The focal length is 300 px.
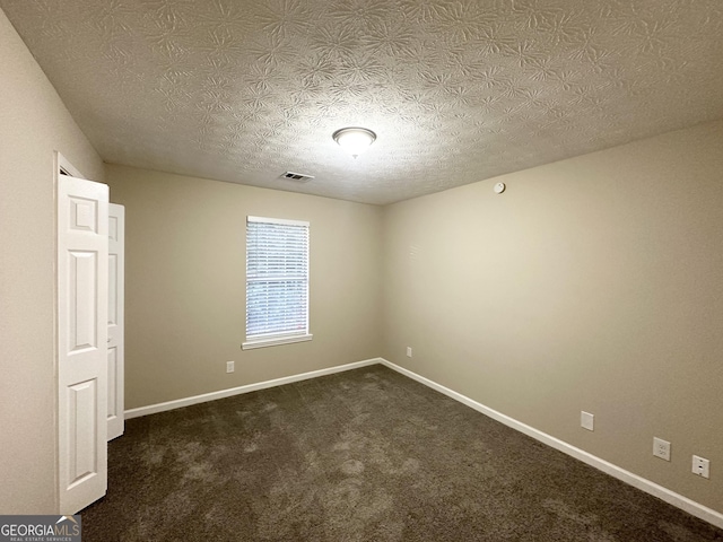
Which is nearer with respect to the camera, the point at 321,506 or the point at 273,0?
the point at 273,0

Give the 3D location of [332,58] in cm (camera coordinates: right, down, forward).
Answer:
(-13, -93, 132)

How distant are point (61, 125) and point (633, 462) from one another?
14.1 feet

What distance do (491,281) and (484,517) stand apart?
2009 millimetres

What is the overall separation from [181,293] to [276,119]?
2.27m

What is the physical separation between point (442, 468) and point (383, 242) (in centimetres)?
309

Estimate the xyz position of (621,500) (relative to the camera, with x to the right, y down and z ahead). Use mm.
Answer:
(1720, 1518, 1998)

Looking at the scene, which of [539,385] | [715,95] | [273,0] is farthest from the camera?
[539,385]

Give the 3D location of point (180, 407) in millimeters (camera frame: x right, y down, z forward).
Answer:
(-1929, 1448, 3219)

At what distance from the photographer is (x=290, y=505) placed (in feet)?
6.31

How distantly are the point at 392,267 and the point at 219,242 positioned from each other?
2354 mm

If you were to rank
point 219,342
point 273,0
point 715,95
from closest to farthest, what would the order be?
1. point 273,0
2. point 715,95
3. point 219,342

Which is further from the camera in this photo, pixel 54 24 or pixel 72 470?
pixel 72 470

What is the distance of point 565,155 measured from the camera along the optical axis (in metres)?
2.47

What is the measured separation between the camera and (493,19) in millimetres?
1115

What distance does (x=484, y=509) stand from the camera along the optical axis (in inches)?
75.2

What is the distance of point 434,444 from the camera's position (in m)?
2.62

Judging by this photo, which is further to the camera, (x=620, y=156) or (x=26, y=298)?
(x=620, y=156)

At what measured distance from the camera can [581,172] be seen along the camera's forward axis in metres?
2.45

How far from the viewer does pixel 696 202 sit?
192 centimetres

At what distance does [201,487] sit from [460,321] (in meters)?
2.80

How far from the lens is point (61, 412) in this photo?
5.57 feet

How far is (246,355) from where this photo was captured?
3629 millimetres
